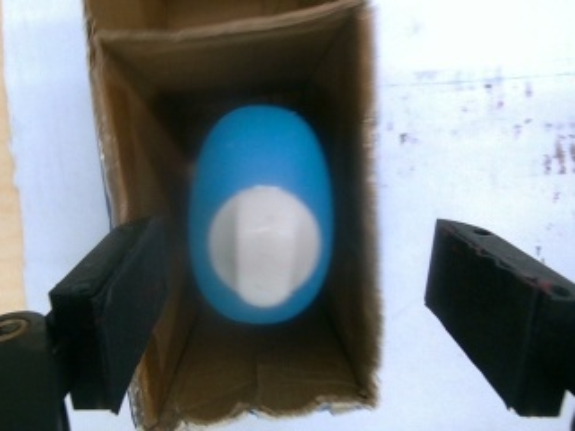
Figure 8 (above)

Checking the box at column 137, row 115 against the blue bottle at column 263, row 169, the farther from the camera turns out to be the box.
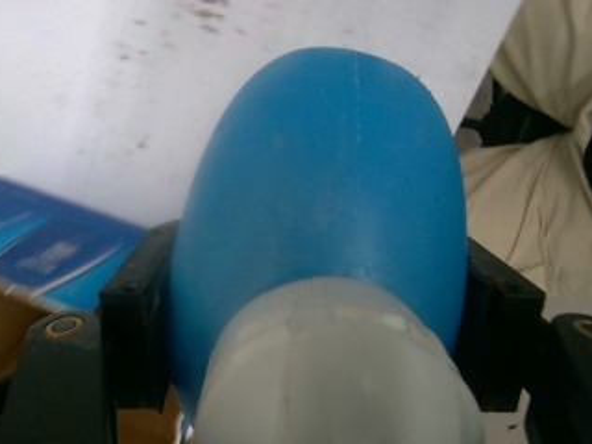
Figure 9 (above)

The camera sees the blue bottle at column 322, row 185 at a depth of 73 mm.
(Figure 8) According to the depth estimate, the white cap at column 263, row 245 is 131 mm from the camera.
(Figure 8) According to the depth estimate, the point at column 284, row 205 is 135 mm from the camera.
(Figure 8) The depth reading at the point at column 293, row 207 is 136 mm.
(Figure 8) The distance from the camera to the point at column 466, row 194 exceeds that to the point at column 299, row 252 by 194 mm.
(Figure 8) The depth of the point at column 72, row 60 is 292 mm.
